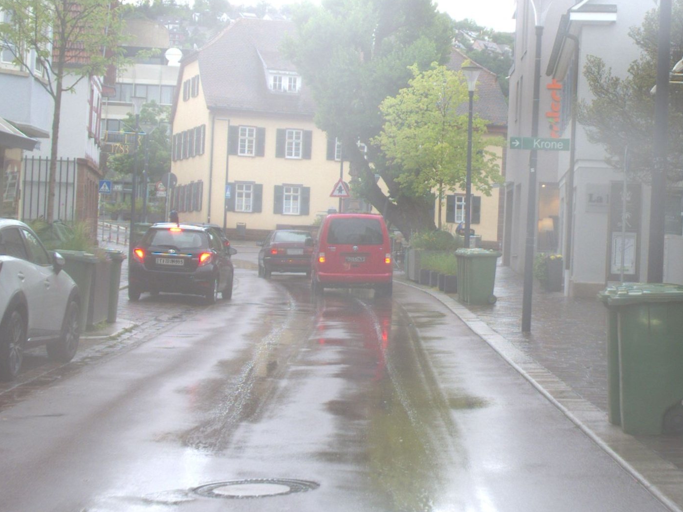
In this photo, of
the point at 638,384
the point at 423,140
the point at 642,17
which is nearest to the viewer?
the point at 638,384

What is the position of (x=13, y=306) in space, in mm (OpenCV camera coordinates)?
(-3009, 458, 15565)

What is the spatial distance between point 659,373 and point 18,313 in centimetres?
632

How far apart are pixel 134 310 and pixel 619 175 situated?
1384 centimetres

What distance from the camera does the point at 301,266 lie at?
4817cm

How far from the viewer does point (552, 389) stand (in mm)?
15787

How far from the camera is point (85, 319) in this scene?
18493mm

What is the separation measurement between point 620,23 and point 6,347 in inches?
961

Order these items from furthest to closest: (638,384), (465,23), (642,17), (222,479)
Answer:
(465,23) → (642,17) → (638,384) → (222,479)

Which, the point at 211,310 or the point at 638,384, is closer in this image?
the point at 638,384

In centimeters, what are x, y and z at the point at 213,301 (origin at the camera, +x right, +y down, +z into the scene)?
(-242, 85, 3221)

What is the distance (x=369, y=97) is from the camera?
5525cm

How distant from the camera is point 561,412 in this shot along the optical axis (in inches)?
553

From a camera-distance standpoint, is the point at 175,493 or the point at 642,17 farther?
the point at 642,17

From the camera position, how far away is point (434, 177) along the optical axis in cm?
4742

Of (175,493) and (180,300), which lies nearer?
(175,493)

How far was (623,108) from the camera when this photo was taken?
107ft

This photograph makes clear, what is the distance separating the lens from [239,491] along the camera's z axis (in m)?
9.79

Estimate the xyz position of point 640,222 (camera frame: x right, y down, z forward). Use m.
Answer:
(5.82, -0.64, 32.74)

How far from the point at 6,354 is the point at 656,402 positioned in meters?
6.39

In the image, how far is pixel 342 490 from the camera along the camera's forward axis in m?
9.74

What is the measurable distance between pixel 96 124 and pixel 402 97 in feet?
30.5

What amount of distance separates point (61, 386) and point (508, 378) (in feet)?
14.9
